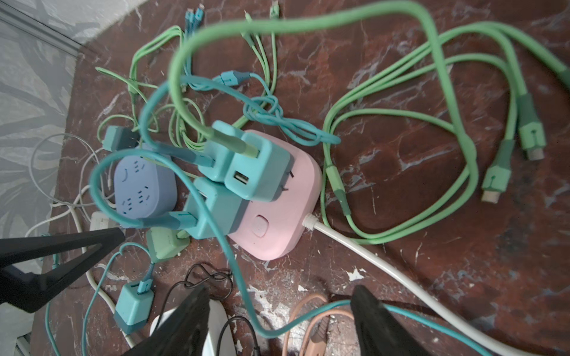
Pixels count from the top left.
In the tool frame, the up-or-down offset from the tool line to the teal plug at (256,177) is 3.0 cm up.
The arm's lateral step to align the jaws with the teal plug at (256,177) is 1.2 cm left.
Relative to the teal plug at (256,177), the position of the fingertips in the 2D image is lower.
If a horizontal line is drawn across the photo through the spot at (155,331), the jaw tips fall above it.
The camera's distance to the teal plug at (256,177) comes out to 13.0 cm.
